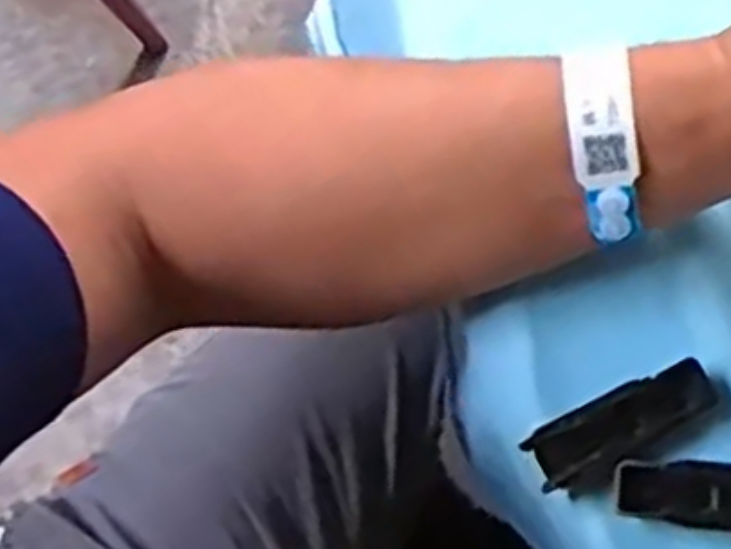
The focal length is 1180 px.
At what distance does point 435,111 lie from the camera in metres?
0.383

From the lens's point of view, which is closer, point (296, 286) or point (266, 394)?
point (296, 286)

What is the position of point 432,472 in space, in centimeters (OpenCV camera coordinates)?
(4.1, 12.0, 71.3)

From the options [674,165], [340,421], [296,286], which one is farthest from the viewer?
[340,421]

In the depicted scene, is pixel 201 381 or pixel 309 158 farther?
pixel 201 381

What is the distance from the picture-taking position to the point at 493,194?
1.259 feet

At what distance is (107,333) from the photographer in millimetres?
413

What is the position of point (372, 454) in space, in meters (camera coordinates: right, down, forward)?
(0.005, 0.108, 0.714)

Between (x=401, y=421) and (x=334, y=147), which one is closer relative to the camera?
(x=334, y=147)

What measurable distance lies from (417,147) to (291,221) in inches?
1.90

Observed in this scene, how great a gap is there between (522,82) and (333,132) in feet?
0.210

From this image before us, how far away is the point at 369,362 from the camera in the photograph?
0.711 meters

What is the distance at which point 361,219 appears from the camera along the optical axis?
39.0 centimetres

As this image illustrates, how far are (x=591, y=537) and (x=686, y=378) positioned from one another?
0.064 meters

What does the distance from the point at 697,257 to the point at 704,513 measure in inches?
3.64

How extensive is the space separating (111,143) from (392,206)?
0.096 m

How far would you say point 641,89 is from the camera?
36.3 centimetres

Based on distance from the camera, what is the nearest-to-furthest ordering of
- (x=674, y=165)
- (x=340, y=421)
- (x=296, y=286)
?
(x=674, y=165), (x=296, y=286), (x=340, y=421)

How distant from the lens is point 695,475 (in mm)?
392

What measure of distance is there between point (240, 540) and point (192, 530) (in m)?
0.029

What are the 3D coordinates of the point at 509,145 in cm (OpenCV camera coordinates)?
(4.7, -4.2, 37.8)

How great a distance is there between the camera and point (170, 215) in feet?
1.287

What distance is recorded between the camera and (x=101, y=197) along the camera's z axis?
39.7 centimetres
